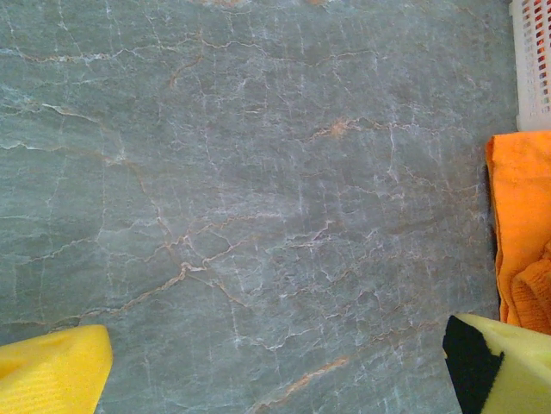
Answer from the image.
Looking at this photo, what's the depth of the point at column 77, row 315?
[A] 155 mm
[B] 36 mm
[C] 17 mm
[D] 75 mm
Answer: A
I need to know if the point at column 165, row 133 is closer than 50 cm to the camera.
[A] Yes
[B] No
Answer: A
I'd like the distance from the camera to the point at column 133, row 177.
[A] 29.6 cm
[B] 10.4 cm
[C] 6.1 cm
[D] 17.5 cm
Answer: D
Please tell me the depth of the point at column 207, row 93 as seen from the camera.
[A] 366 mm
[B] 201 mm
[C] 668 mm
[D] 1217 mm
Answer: B
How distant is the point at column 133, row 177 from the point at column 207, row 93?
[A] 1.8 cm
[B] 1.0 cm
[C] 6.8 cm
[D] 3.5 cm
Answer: C
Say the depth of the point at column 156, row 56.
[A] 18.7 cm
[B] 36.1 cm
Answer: A
